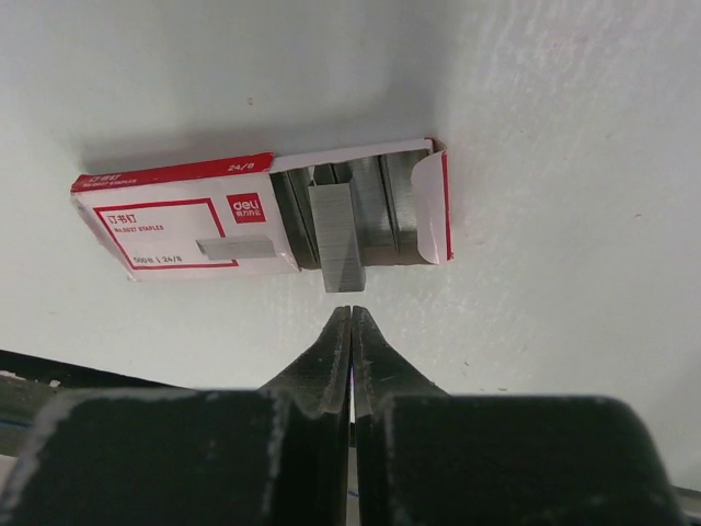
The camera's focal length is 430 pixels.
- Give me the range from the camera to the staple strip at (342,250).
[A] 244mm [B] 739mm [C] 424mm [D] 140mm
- D
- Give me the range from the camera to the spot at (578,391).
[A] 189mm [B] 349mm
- A
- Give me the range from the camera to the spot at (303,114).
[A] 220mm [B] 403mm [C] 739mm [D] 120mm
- D
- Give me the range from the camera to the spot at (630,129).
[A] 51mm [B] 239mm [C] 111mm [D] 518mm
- C
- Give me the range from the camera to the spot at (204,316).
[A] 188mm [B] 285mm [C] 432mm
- A
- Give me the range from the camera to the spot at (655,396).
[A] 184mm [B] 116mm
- A
